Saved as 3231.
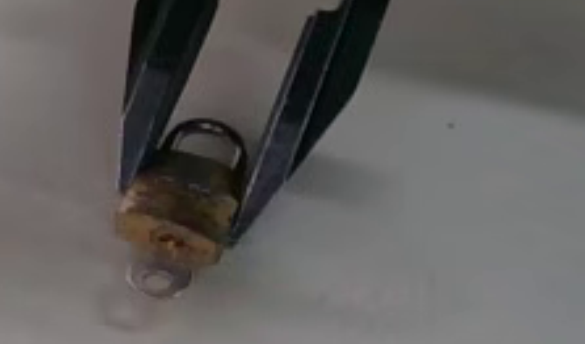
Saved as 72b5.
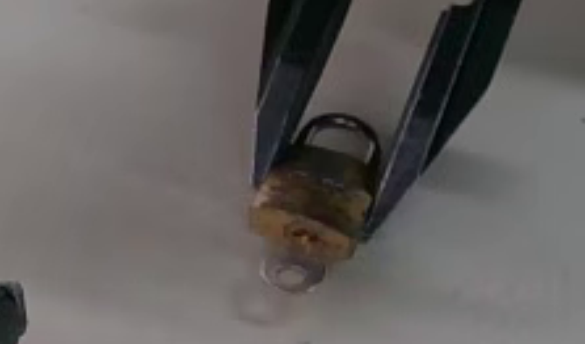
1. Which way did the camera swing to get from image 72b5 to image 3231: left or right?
Right
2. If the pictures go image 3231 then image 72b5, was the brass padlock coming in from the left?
Yes
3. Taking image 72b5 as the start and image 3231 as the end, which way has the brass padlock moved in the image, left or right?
Left
